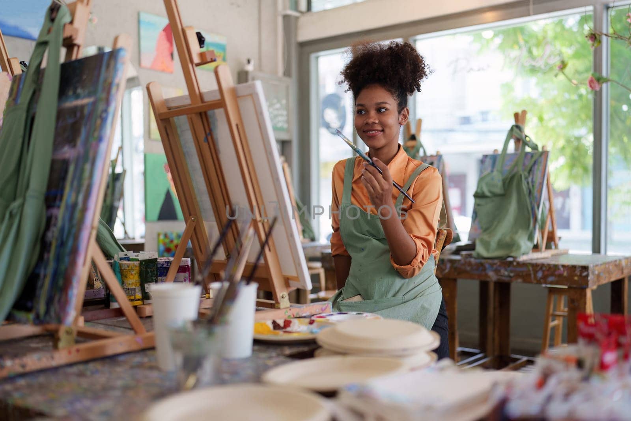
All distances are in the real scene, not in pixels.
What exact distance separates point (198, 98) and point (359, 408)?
3.28ft

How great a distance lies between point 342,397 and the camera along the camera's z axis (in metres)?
0.84

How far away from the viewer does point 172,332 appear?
0.90 metres

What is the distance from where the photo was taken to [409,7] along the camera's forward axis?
4922 mm

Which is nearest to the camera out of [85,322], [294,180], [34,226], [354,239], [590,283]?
[34,226]

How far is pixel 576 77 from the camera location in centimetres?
424

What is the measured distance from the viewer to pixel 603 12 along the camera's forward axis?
4.12 m

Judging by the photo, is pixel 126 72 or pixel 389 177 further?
pixel 389 177

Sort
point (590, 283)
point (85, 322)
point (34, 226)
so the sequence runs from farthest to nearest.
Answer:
1. point (590, 283)
2. point (85, 322)
3. point (34, 226)

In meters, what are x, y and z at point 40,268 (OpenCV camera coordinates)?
(-0.54, 0.11, 1.19)

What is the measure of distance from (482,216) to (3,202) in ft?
8.93

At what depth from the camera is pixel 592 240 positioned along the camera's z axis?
420 centimetres

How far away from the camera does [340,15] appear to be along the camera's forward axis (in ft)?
17.5

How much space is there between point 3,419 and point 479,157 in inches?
167

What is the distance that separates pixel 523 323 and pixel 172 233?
271cm

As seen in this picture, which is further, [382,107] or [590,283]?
[590,283]

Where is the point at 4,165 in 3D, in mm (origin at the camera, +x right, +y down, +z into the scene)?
(-676, -99, 1312)

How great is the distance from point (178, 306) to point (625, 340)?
71 centimetres

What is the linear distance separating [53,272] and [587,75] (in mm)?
4009

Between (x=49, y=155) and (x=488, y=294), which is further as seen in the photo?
(x=488, y=294)

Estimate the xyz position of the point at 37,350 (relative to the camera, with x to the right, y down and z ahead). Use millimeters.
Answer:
(-563, 283, 1222)

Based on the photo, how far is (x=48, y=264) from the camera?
117cm

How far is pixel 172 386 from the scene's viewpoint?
0.98 meters
